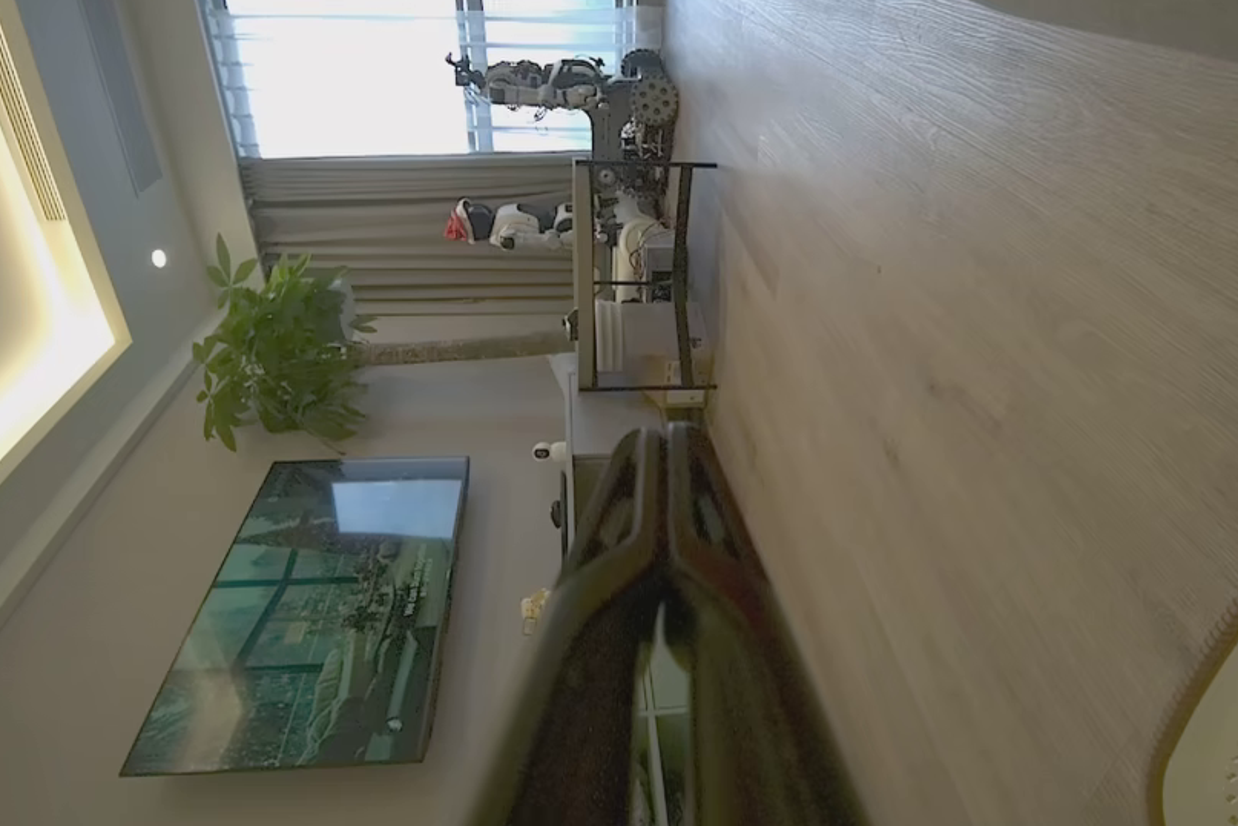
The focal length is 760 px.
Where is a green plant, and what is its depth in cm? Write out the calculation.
Pixel: (281, 352)
Opposite edges: (274, 432), (290, 256)
Span in pixels = √((290 - 274)² + (432 - 256)²) = 177 px
Real span ≈ 77.2 cm
Distance from the camera = focal length × real span / span in pixels = 760 × 77.2 / 177 = 331.5 cm
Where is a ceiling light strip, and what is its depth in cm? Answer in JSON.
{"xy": [2, 63], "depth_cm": 277.2}
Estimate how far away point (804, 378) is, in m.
1.577
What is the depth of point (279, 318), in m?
3.300
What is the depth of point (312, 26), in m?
3.603
